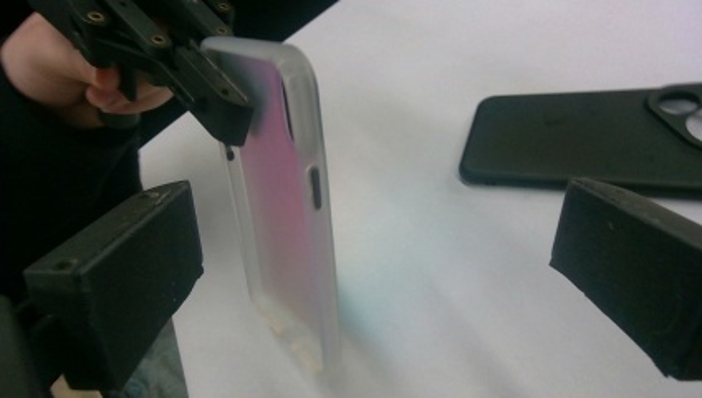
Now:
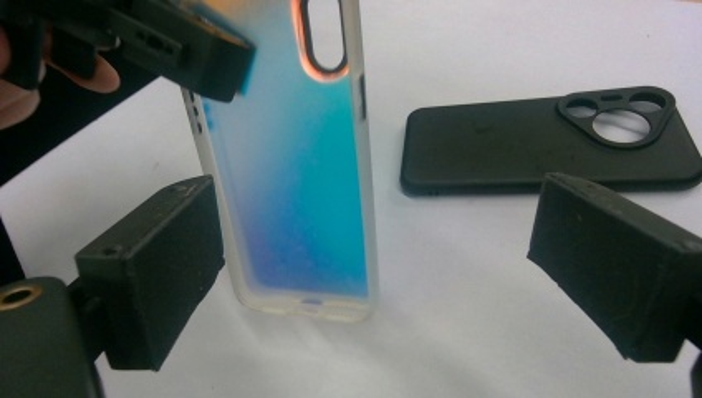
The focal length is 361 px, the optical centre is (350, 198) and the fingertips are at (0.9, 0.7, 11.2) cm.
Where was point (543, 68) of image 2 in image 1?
[646, 54]
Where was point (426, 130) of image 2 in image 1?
[494, 118]
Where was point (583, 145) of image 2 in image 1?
[669, 145]
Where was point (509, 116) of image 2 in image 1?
[587, 109]
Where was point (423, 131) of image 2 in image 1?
[490, 120]
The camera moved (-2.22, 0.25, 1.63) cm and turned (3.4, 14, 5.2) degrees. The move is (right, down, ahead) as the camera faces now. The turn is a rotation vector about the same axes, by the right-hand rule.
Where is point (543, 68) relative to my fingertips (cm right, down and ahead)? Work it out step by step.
In image 1: (646, 54)
Lens distortion: small
With the camera's turn undone = (646, 54) rotated by (-3.4, -14, -5.2) degrees = (506, 78)
Disparity in x = 506 - 543 = -37 px
Pixels from centre = 506 - 350 = 156 px
Depth = (focal length * move right - pixels from centre * move ahead) / disparity = (361 * (-2.22) - 156 * 1.63) / (-37) = (-801.42 - 254.28) / (-37) = -1055.7 / (-37) = 28.5 cm
Right of the camera: about 15.4 cm
Down from the camera: about -10.4 cm
From the fingertips = (right, down, depth) - fingertips = (15.4, -10.4, 28.5) - (0.9, 0.7, 11.2) = (14.5, -11.1, 17.3) cm
Between the fingers? no
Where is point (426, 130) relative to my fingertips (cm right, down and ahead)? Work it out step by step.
In image 1: (494, 118)
Lens distortion: small
With the camera's turn undone = (494, 118) rotated by (-3.4, -14, -5.2) degrees = (392, 136)
Disparity in x = 392 - 426 = -34 px
Pixels from centre = 392 - 350 = 42 px
Depth = (focal length * move right - pixels from centre * move ahead) / disparity = (361 * (-2.22) - 42 * 1.63) / (-34) = (-801.42 - 68.46) / (-34) = -869.88 / (-34) = 25.6 cm
Right of the camera = (x - centre x) * depth / focal length = (426 - 350) * 25.6 / 361 = 5.4 cm
Down from the camera = (y - centre y) * depth / focal length = (130 - 198) * 25.6 / 361 = -4.8 cm
From the fingertips = (right, down, depth) - fingertips = (5.4, -4.8, 25.6) - (0.9, 0.7, 11.2) = (4.5, -5.5, 14.4) cm
Between the fingers? no
